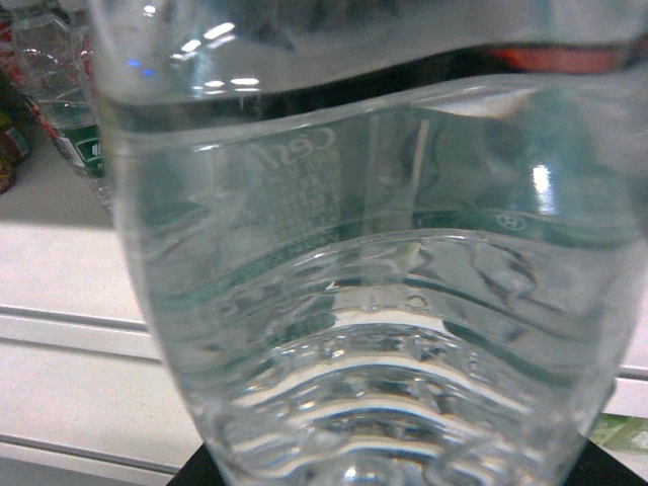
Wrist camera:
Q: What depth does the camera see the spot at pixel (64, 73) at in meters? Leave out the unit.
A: 0.335
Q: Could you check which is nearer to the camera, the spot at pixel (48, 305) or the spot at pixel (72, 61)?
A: spot at pixel (72, 61)
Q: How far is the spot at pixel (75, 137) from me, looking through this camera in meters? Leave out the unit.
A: 0.366
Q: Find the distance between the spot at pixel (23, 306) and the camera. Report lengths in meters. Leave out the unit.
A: 0.384
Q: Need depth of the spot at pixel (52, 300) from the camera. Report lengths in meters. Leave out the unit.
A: 0.386
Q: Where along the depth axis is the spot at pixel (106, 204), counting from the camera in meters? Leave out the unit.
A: 0.422
